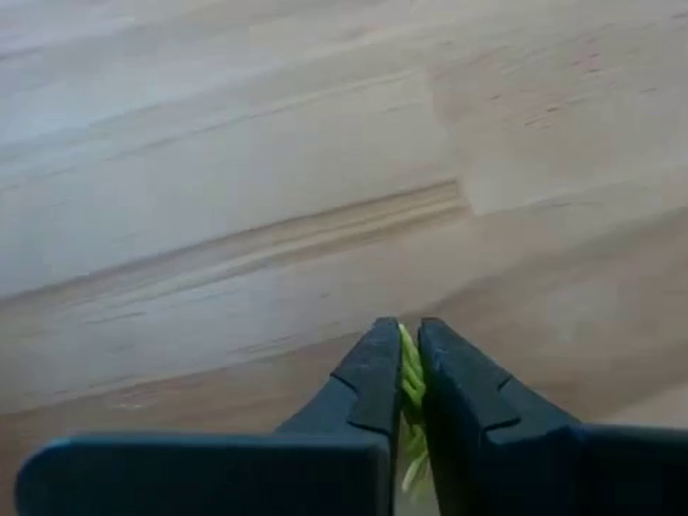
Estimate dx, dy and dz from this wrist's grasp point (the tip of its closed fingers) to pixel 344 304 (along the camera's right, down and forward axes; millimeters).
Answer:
(-15, -8, 11)

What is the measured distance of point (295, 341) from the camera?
0.12 metres

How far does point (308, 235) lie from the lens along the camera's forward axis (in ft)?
0.40

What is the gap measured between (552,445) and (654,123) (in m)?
0.12

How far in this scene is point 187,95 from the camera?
5.00 inches

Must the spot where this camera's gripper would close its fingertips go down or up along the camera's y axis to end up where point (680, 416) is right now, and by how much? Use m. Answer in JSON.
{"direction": "down", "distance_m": 0.021}

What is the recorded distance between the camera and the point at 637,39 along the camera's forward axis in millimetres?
126

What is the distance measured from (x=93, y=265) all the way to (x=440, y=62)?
0.11m

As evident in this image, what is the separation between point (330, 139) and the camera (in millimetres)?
125

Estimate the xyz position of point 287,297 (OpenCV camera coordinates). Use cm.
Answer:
(-1.4, 1.0, 12.0)

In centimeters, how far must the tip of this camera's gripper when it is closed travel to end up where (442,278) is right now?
2.1

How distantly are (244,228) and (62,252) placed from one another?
4.7 cm

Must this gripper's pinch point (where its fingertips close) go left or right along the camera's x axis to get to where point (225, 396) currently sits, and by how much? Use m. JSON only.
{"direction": "left", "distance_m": 0.045}

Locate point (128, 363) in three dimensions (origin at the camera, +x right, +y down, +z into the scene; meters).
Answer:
(-0.054, 0.027, 0.120)

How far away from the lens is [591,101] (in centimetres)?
12.4

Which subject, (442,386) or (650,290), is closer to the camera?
(442,386)

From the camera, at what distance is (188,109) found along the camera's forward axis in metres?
0.13

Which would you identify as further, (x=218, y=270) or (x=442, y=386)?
(x=218, y=270)

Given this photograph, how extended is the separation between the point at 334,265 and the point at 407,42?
0.213ft

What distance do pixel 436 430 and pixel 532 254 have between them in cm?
6.1

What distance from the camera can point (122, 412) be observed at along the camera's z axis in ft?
0.39

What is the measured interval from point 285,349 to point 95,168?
0.07 meters

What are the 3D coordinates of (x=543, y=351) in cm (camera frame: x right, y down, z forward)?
(5.2, 2.4, 11.7)

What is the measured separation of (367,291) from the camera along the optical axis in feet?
0.39
